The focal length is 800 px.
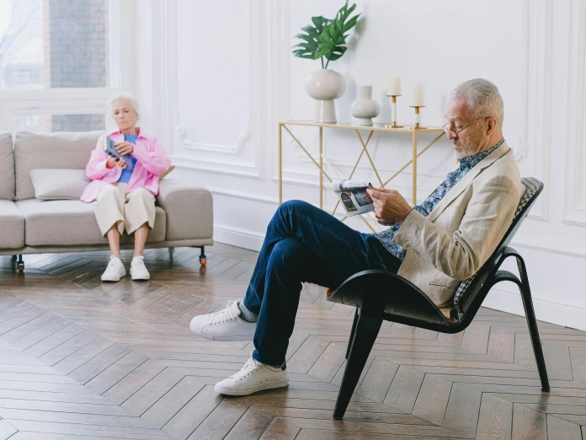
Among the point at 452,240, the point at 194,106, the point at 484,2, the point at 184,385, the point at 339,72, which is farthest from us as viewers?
the point at 194,106

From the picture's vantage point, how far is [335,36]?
181 inches

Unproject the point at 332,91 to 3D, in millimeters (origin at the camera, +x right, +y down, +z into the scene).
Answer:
(226, -741, 4614)

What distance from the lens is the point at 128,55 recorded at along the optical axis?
6.43m

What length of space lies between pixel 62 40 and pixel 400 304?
458cm

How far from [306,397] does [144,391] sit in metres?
0.61

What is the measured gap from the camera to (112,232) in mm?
4739

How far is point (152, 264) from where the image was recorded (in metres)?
5.06

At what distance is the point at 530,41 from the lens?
3.83 meters

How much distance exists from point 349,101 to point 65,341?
2.25 metres

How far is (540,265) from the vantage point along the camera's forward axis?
155 inches

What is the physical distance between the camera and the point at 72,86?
639cm

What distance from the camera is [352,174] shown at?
4.80m

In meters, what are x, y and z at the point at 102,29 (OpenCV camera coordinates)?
(-1.54, -1.54, 6.44)

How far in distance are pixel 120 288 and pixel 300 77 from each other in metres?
1.77

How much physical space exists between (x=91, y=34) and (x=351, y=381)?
4.59 m

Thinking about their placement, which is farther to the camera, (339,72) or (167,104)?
(167,104)

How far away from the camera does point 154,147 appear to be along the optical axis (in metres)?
5.10

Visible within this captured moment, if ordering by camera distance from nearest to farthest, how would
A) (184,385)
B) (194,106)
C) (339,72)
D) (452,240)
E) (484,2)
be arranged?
1. (452,240)
2. (184,385)
3. (484,2)
4. (339,72)
5. (194,106)

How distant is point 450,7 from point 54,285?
8.73 ft

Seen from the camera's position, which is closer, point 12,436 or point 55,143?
point 12,436

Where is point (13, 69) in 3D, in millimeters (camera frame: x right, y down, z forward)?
(-2157, -1161, 6170)
